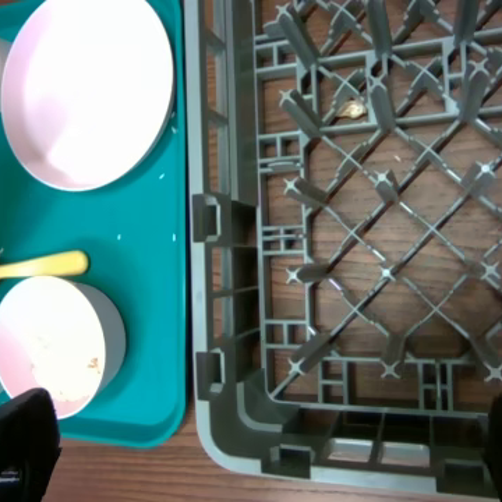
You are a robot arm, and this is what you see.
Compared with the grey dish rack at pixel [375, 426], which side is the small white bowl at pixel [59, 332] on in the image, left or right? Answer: left
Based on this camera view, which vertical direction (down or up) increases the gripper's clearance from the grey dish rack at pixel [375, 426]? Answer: up
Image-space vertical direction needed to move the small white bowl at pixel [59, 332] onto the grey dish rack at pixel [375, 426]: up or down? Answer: down
